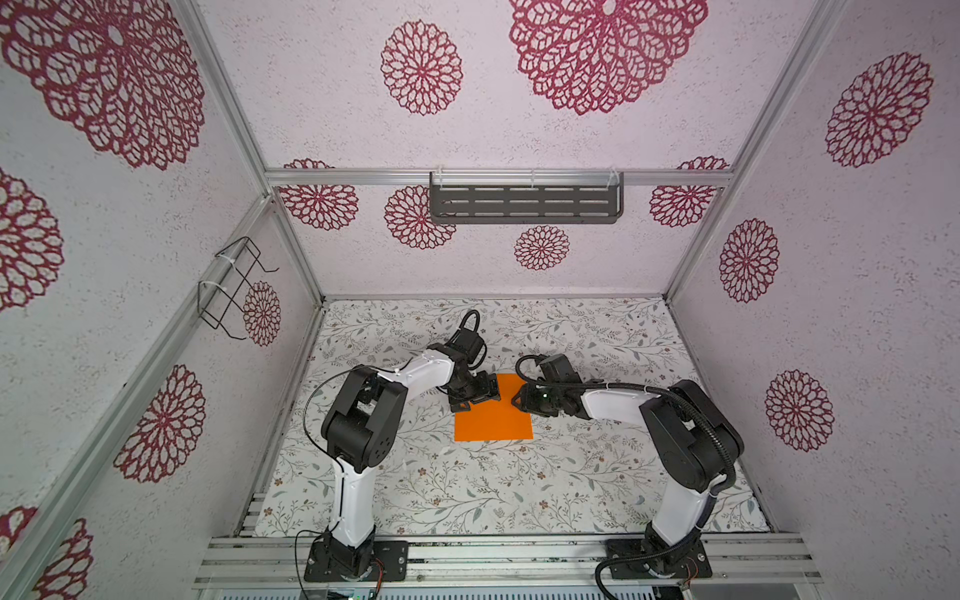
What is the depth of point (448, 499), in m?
0.84
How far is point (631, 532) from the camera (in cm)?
79.6
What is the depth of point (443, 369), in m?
0.70
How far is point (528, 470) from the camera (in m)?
0.88
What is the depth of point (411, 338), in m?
1.13
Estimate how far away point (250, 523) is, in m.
0.82
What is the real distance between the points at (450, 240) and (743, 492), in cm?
98.3
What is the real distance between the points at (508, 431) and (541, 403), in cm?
13.2
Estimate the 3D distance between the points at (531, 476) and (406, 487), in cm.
29.0
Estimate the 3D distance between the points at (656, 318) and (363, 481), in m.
1.00
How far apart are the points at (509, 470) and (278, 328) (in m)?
0.75
